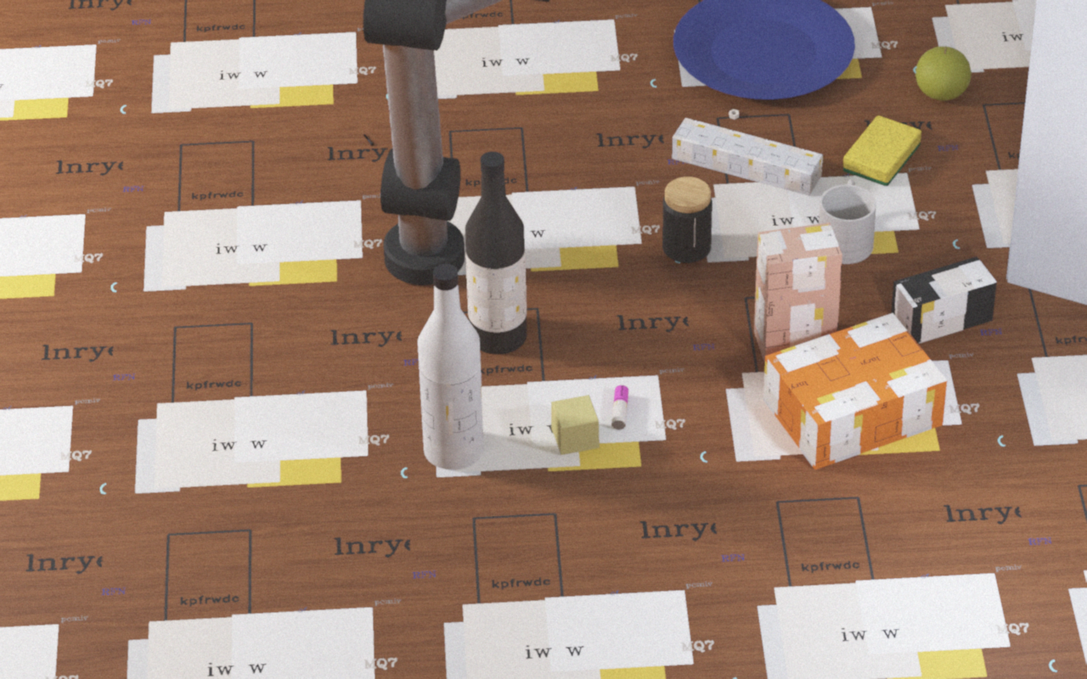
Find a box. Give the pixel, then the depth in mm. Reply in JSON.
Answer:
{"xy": [796, 286], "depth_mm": 4192}

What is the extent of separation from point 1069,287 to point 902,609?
0.610 meters

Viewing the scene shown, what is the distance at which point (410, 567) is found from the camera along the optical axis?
402.4 centimetres

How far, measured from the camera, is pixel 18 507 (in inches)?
161.76

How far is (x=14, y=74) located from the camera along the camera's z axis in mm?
4745

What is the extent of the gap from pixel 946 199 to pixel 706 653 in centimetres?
89.8

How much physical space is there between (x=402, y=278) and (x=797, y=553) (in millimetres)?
708

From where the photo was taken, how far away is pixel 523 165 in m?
4.579

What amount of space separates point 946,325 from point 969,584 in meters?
0.442

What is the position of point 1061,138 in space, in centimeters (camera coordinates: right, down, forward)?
(66.0, -25.6, 419.0)

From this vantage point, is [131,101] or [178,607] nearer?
[178,607]

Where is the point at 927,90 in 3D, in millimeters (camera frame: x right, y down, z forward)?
(542, -351, 4639)

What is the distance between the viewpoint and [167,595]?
13.110 feet

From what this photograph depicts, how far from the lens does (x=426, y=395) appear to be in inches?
160.40

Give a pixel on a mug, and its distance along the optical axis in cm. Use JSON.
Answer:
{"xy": [850, 220], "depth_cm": 436.8}

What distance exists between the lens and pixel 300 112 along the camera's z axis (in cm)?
467.1

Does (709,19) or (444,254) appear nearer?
(444,254)

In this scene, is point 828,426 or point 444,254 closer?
point 828,426

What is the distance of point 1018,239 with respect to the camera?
4.330 m
